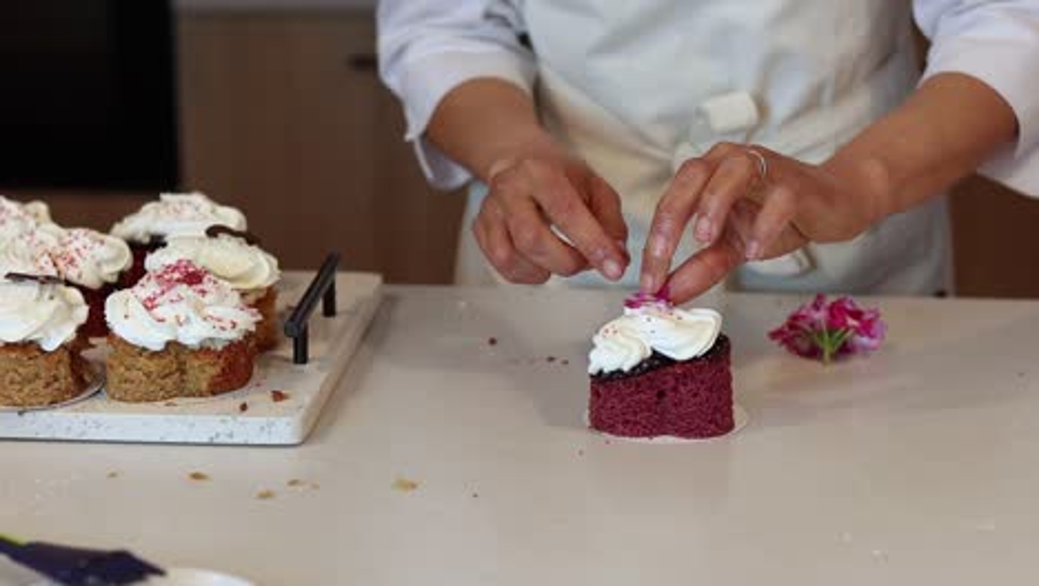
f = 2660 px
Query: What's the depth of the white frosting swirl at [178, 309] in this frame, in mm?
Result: Measured from the camera, the white frosting swirl at [178, 309] is 1335 mm away.
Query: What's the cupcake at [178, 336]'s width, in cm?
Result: The width across the cupcake at [178, 336] works out to 7.7 cm.
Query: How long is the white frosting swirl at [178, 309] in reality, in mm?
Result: Measured along its longest side, the white frosting swirl at [178, 309] is about 77 mm.
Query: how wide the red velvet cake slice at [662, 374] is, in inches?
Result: The breadth of the red velvet cake slice at [662, 374] is about 2.8 in.
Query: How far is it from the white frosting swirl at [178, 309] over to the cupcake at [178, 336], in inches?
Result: Going straight from the white frosting swirl at [178, 309] to the cupcake at [178, 336] covers 0.5 in.
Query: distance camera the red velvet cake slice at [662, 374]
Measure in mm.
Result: Looking through the camera, the red velvet cake slice at [662, 374] is about 1335 mm away.
